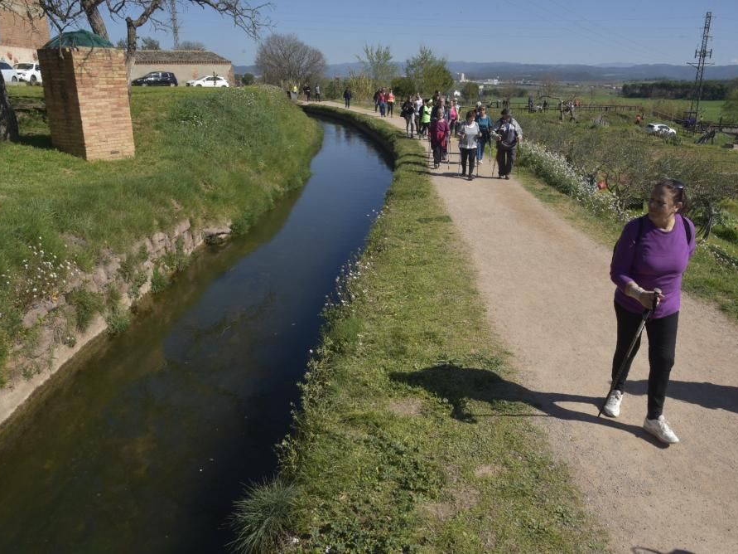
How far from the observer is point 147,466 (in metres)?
5.47

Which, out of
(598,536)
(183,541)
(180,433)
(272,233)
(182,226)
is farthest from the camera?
(272,233)

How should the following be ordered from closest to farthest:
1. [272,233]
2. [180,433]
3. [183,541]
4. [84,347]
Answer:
[183,541], [180,433], [84,347], [272,233]

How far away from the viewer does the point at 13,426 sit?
5907 millimetres

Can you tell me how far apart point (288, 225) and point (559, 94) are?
7127 cm

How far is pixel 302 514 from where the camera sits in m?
3.89

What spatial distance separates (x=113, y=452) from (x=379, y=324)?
2986mm

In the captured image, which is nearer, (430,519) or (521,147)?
(430,519)

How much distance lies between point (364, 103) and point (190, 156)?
115 ft

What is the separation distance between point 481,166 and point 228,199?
26.1 feet

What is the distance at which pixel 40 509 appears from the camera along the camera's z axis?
196 inches

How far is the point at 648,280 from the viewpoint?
13.3 feet

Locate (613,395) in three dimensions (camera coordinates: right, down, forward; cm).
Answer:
(197, 95, 462)

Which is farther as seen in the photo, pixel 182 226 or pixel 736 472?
pixel 182 226

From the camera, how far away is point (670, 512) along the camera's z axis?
143 inches

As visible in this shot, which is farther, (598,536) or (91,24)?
(91,24)

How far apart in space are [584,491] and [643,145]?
23.1 metres

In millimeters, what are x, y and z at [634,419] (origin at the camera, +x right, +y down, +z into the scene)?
(2122, 1137, 4589)

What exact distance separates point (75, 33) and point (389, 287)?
8.73 m

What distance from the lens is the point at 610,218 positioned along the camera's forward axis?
1135 centimetres

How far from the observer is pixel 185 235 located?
11.0m

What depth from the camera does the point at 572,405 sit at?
4823 mm

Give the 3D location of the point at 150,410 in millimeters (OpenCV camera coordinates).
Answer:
(-2403, 1461, 6403)
